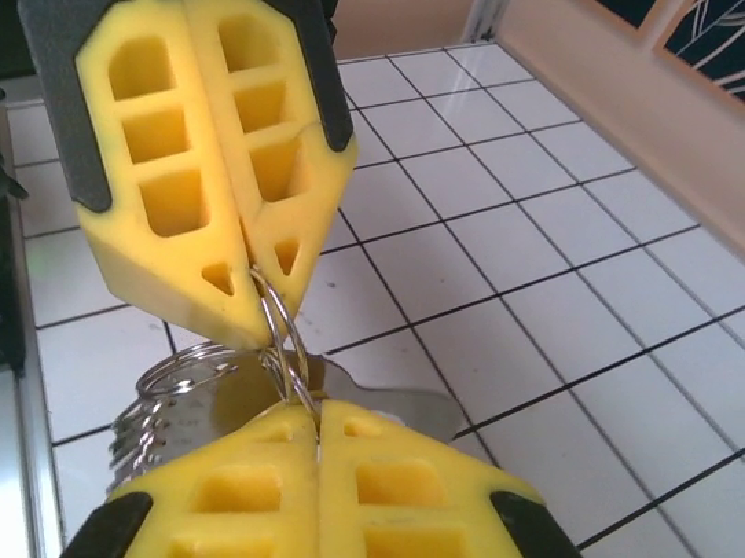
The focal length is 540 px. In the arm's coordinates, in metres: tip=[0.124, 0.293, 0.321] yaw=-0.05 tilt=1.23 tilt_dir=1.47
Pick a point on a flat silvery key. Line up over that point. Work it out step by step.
Flat silvery key: pixel (294, 382)
Where the gripper would land: below the picture
Gap right in the picture ≈ -0.005 m
Gap up in the picture ≈ 0.006 m
Picture right, in the arm's axes = (cos(yaw), sin(yaw)) = (cos(-0.05), sin(-0.05)) = (0.999, -0.050)
Picture up, in the arm's axes = (-sin(yaw), cos(yaw)) = (0.050, 0.999)
Move = gap right × picture right + gap up × picture up = -0.005 × (0.999, -0.050) + 0.006 × (0.050, 0.999) = (-0.005, 0.006) m
Goal = tip + move = (0.124, 0.293) + (-0.005, 0.006) = (0.119, 0.299) m
Length of the move = √((-0.005)² + 0.006²) = 0.008 m
Lined up already (within 0.02 m)? 0.008 < 0.02, so yes
